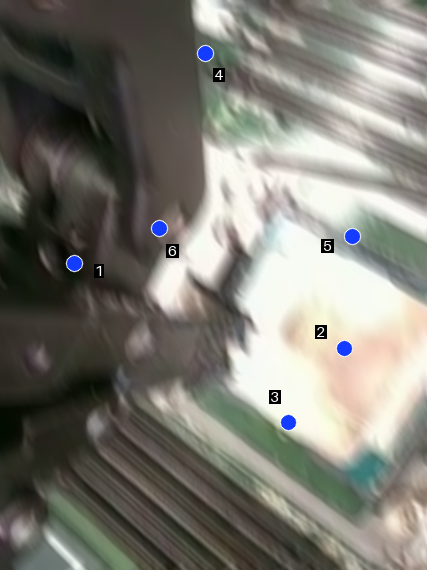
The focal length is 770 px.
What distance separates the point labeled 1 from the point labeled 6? ~0.014 m
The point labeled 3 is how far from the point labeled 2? ~0.023 m
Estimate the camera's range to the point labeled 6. ~0.112 m
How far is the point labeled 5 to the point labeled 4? ~0.058 m
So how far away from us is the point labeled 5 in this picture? ~0.183 m
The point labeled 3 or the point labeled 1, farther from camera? the point labeled 3
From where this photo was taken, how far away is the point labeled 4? ~0.192 m
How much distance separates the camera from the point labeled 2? ~0.178 m
